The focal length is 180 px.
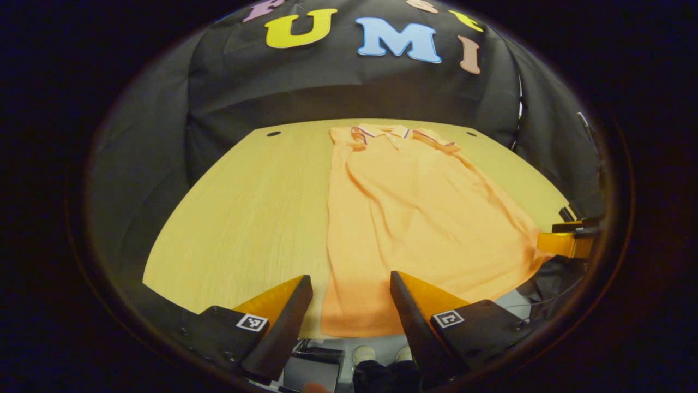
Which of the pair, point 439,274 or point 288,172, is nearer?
point 439,274

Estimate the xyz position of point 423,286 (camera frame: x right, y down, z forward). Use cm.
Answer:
(5.7, 7.4, 11.1)

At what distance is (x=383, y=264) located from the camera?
18.2 centimetres

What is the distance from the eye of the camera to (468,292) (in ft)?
0.461

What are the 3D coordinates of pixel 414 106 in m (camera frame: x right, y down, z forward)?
(0.308, -0.516, 0.676)

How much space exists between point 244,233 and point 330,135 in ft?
1.481

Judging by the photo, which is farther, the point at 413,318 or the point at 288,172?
the point at 288,172

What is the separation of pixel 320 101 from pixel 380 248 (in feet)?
2.449

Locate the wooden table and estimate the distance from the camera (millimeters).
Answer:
[245, 207], 265 millimeters

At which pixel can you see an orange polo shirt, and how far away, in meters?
[420,218], 0.237 meters

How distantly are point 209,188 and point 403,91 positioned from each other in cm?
84.6

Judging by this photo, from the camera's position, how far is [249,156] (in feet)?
1.448

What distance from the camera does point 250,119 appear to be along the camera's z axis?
0.674 metres

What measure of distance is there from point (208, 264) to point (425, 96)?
3.243 feet

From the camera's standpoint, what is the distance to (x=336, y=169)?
0.351 m

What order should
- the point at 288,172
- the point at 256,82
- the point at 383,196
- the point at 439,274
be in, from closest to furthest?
the point at 439,274
the point at 383,196
the point at 288,172
the point at 256,82

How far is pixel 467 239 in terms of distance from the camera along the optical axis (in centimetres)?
20.1

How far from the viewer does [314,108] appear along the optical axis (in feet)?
2.222

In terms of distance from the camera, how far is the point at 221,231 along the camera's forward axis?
0.219 m
